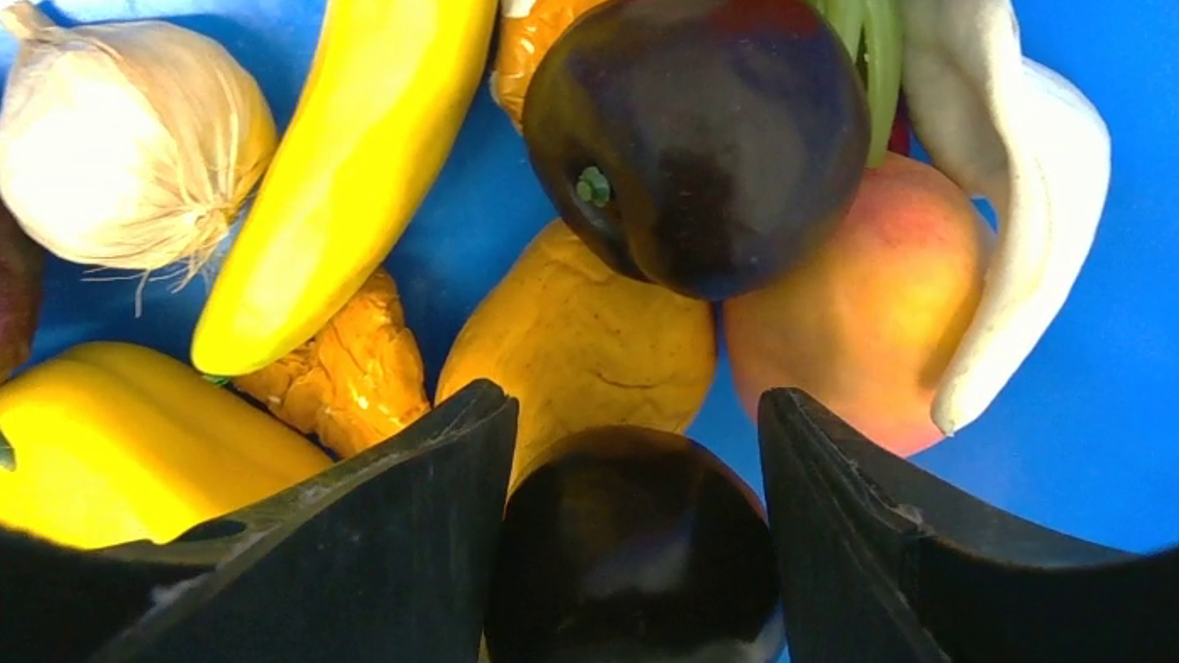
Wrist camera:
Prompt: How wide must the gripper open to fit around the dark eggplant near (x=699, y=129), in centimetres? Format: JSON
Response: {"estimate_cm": 5.9}

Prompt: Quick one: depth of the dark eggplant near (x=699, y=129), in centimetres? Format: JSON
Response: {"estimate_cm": 11.7}

